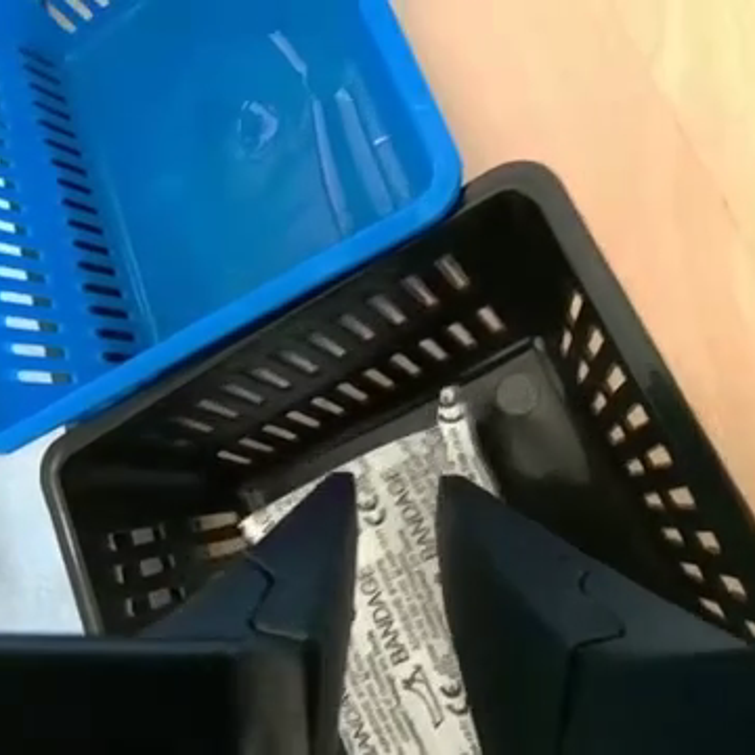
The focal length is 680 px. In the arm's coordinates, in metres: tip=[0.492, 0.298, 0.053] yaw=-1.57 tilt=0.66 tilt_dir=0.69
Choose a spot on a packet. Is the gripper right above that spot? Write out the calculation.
Packet: at (405, 567)
Going straight down, the gripper lands at: (472, 497)
Gap right in the picture ≈ -0.015 m
Gap up in the picture ≈ -0.016 m
Picture right, in the arm's axes = (cos(yaw), sin(yaw)) = (cos(-1.57), sin(-1.57)) = (0.001, -1.000)
Picture up, in the arm's axes = (-sin(yaw), cos(yaw)) = (1.000, 0.001)
Move = gap right × picture right + gap up × picture up = -0.015 × (0.001, -1.000) + (-0.016) × (1.000, 0.001) = (-0.016, 0.015) m
Target = tip + move = (0.492, 0.298) + (-0.016, 0.015) = (0.476, 0.313) m
Length of the move = √((-0.016)² + 0.015²) = 0.022 m
Lined up (within 0.02 m)? 0.022 ≥ 0.02, so no
